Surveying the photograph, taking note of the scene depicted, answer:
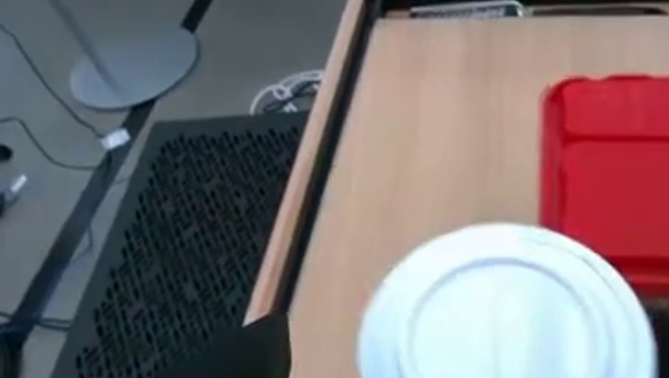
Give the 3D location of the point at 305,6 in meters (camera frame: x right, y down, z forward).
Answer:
(-0.089, -0.615, 2.107)

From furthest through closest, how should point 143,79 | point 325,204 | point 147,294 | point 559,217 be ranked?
point 143,79, point 147,294, point 325,204, point 559,217

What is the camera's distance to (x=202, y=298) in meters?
0.65

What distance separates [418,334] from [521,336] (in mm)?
15

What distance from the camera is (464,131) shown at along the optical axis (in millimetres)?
265

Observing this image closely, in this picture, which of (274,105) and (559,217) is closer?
(559,217)

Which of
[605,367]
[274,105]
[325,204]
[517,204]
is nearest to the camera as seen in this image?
[605,367]

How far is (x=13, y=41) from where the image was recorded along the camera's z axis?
2285mm

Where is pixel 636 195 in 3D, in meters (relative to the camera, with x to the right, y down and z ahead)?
(0.068, 0.001, 0.126)

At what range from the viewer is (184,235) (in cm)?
70.9

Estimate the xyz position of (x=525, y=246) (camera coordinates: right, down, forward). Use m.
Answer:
(0.031, 0.009, 0.094)

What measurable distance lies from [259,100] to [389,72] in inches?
60.79

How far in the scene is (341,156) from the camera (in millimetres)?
271

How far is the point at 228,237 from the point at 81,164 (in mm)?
1221

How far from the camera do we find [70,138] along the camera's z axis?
6.076ft

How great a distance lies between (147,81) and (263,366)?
1968 millimetres

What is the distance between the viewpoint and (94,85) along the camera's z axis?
1.98m

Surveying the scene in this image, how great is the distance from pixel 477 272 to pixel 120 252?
68.0cm

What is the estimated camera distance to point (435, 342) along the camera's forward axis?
86 millimetres

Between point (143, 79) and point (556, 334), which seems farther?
point (143, 79)

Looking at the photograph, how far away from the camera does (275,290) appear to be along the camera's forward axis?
1.440 feet

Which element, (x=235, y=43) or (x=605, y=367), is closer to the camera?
(x=605, y=367)
